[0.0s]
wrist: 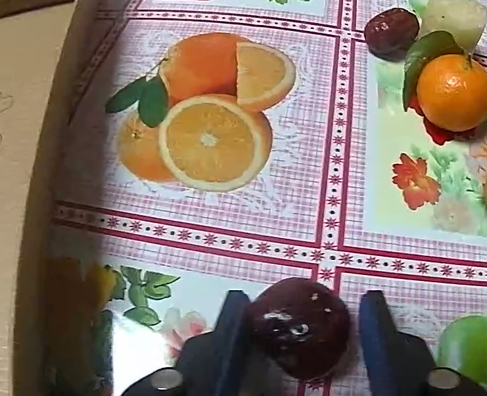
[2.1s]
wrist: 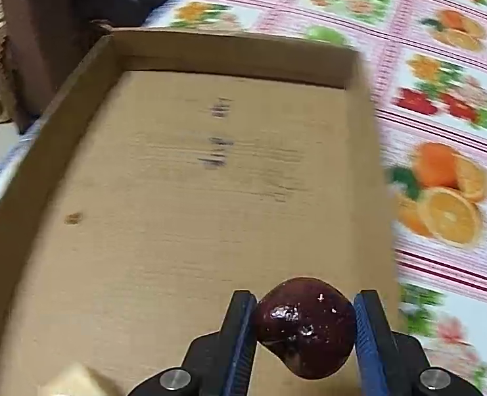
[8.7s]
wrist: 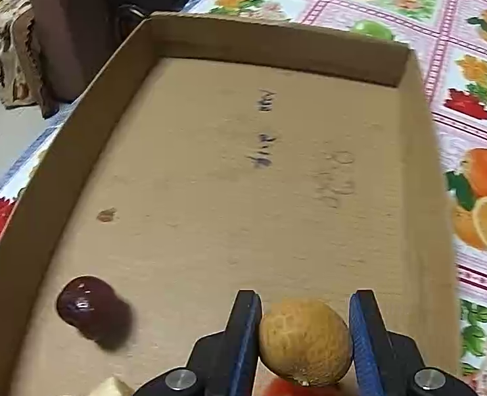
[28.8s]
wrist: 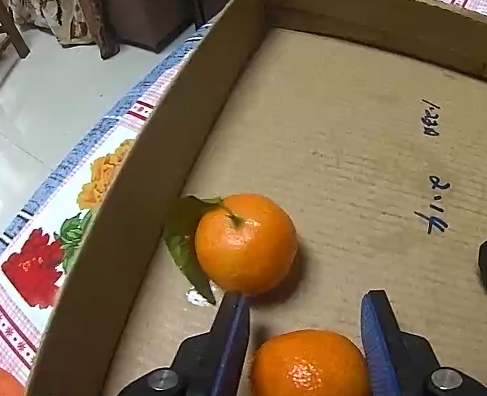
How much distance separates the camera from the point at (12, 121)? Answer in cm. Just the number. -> 139.1
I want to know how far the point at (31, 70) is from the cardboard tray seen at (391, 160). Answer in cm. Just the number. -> 176.2
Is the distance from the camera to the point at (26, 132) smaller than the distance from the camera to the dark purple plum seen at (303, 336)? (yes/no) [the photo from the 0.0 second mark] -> No.
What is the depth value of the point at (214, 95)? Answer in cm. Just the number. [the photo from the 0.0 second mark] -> 17.5
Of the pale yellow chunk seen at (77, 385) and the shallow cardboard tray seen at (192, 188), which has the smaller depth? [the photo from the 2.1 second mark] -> pale yellow chunk
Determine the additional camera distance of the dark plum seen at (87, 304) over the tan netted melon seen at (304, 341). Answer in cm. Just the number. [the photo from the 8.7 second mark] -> 6.5
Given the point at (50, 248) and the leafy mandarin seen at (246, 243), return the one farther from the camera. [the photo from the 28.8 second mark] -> point at (50, 248)
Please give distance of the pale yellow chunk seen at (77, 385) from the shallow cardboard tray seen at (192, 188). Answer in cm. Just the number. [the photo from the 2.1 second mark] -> 13.7
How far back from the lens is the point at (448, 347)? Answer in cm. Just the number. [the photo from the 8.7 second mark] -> 14.4
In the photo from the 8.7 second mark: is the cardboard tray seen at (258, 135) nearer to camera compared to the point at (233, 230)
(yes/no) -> No.
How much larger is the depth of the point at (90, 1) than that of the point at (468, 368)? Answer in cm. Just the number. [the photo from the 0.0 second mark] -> 7.2
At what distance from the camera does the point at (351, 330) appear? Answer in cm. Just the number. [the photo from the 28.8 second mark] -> 13.6
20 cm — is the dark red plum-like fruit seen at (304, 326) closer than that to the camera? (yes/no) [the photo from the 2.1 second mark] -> Yes.
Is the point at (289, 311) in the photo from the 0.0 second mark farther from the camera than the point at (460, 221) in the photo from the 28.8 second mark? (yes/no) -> No.
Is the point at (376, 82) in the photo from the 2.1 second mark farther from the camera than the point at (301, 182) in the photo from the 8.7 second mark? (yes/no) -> Yes.
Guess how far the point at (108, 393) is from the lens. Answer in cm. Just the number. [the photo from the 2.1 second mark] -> 15.3
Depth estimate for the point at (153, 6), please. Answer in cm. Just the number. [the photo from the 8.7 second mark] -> 119.9
